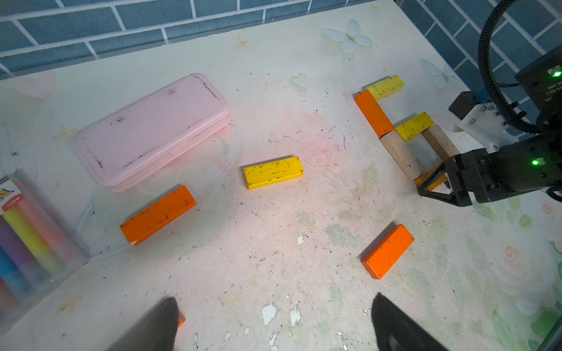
In image terms, is the pink case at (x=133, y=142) left of the end effector? Answer yes or no.
Answer:
yes
tcp to the pink case along the approach axis, how far
Roughly is fine.
Answer:
Only counting the approach direction, the pink case is forward of the fingertip plane by 20 cm.
The rearmost orange block at (x=366, y=101), left of the hand or right of it?
Answer:
In this image, the rearmost orange block at (x=366, y=101) sits on the gripper's right.
aligned with the yellow-green block at (x=274, y=172) within 1 cm? Answer yes or no.
Answer:
no
